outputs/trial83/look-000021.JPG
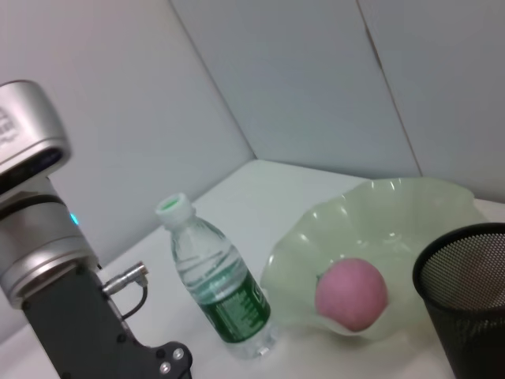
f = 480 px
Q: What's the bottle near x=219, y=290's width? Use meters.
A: around 0.058 m
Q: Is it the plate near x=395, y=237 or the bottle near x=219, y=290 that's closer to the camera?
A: the bottle
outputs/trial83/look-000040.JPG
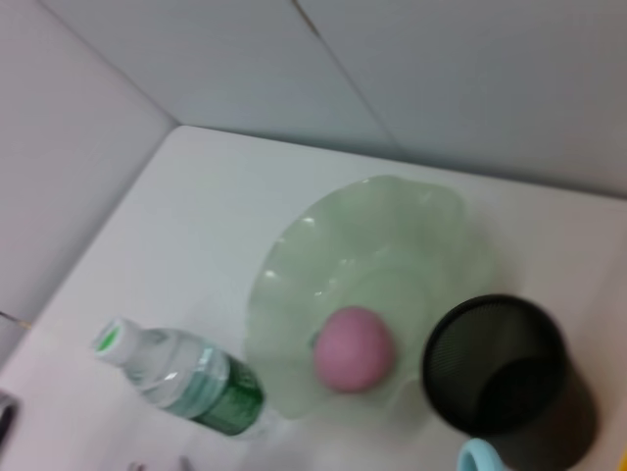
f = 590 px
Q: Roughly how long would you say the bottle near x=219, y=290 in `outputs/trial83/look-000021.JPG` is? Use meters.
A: around 0.182 m
